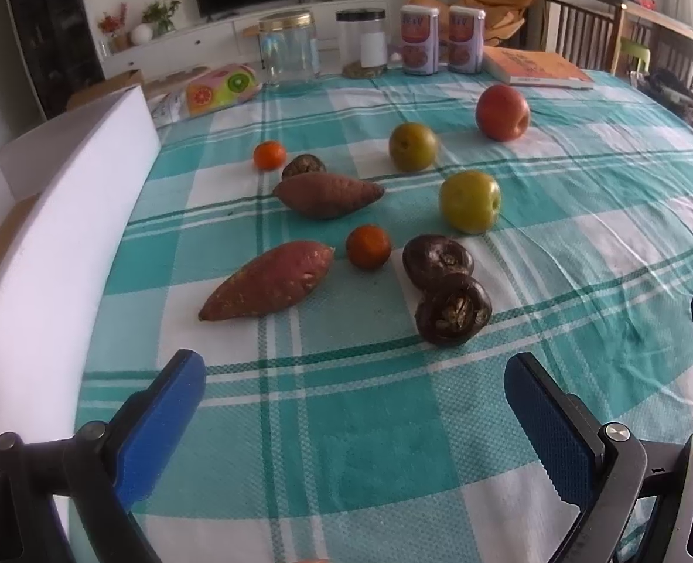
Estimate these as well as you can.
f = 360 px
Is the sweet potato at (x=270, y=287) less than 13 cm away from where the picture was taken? no
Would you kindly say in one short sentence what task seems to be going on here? A two-fingered gripper appears to be about to pick up produce laid out on a table.
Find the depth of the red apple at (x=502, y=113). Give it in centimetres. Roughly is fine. 34
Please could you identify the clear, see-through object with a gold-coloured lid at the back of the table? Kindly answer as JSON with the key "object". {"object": "jar"}
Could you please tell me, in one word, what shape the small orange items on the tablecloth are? Round
